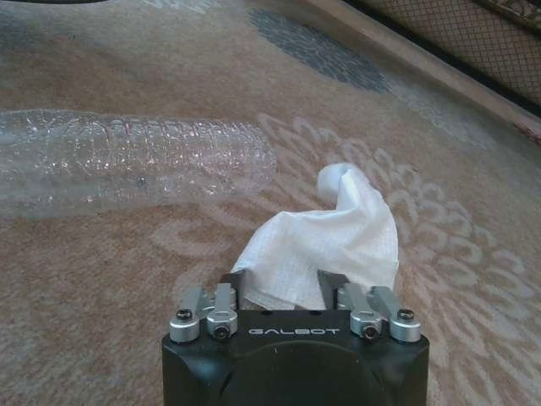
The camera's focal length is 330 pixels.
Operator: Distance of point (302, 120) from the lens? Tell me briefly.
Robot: The z-distance from the camera to point (302, 120) is 18.2 in.
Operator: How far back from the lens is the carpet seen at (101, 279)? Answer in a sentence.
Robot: The camera is separated from the carpet seen at (101, 279) by 7.6 in.
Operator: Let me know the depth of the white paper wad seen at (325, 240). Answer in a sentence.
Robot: Seen from the camera, the white paper wad seen at (325, 240) lies at a depth of 8.8 in.
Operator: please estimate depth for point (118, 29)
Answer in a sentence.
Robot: From where the picture was taken, point (118, 29) is about 17.1 in away.
